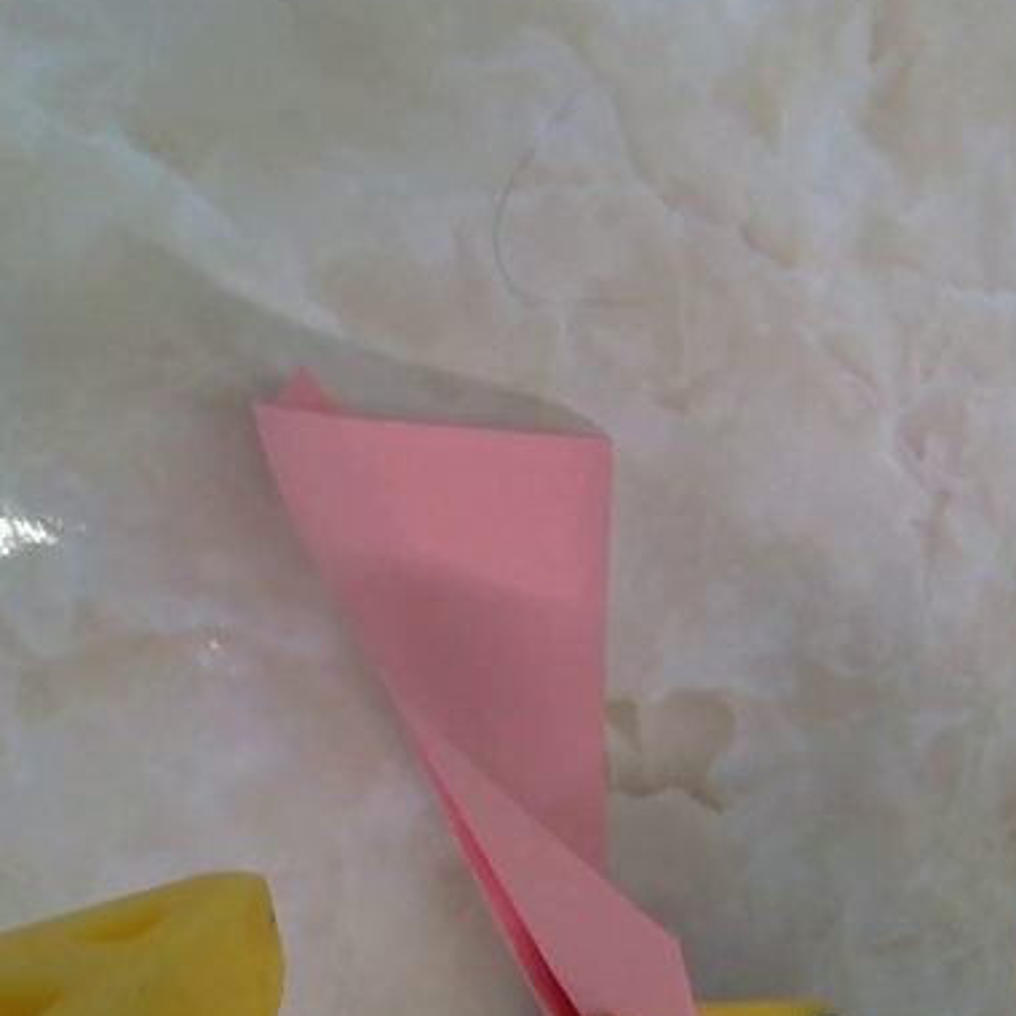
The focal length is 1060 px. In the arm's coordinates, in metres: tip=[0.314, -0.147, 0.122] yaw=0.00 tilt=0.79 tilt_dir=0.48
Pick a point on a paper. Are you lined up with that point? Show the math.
Paper: at (458, 538)
Where the gripper would land if it went straight down: (218, 694)
Error right in the image: about 0.044 m
Error up in the image: about 0.023 m
Image right, in the arm's axes = (cos(yaw), sin(yaw)) = (cos(0.00), sin(0.00)) = (1.000, 0.000)
Image up, in the arm's axes = (-sin(yaw), cos(yaw)) = (0.000, 1.000)
Move = error right * image right + error up * image up = 0.044 * (1.000, 0.000) + 0.023 * (0.000, 1.000) = (0.044, 0.023) m
New position = tip + move = (0.314, -0.147) + (0.044, 0.023) = (0.358, -0.124) m
Distance to move = sqrt(0.044^2 + 0.023^2) = 0.050 m
Lined up (within 0.02 m)? 0.050 >= 0.02, so no
